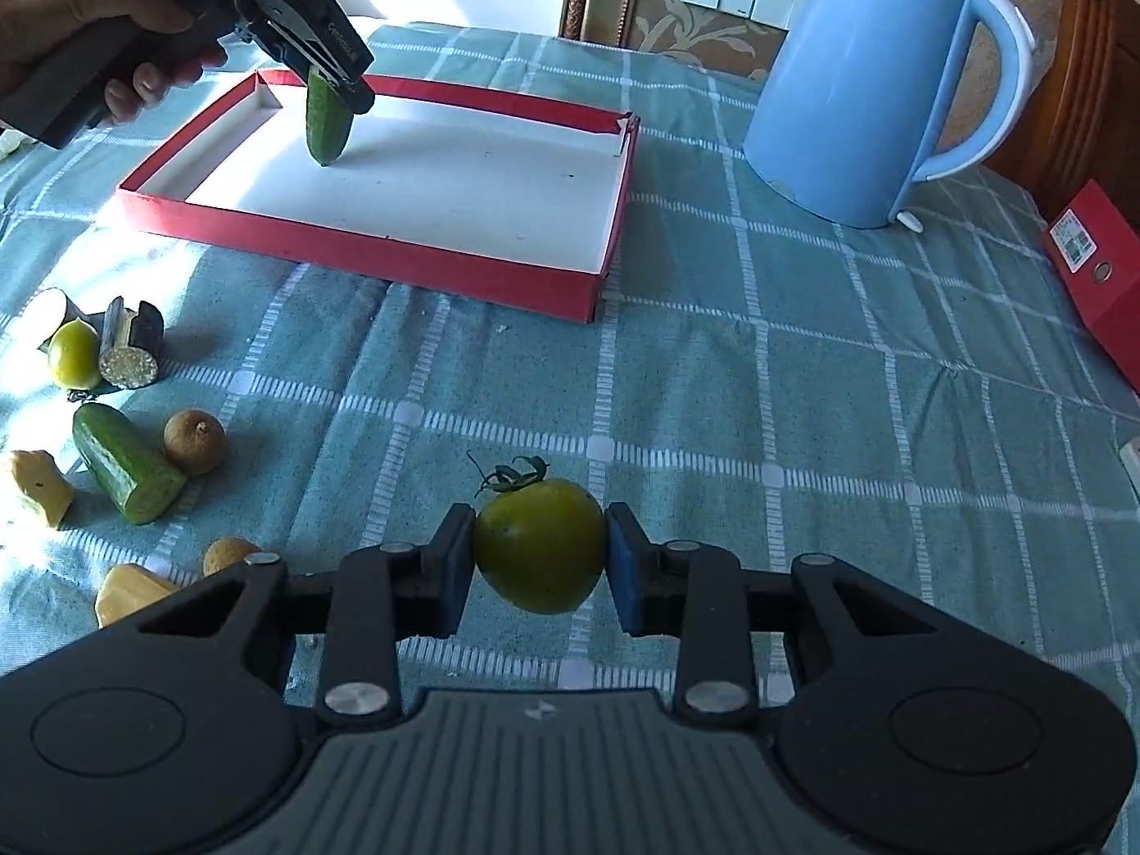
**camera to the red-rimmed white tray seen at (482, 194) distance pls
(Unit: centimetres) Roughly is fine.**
Depth: 39cm.

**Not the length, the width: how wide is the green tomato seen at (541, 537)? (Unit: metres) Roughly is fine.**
Best guess: 0.03m.

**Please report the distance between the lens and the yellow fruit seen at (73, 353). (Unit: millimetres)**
244mm from the camera.

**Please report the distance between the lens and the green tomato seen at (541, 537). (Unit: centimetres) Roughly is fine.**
The green tomato seen at (541, 537) sits about 13cm away.

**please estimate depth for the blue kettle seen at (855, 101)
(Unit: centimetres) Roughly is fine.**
Maybe 38cm.

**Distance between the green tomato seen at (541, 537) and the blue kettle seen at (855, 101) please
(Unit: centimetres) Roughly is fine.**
Roughly 41cm in a straight line.

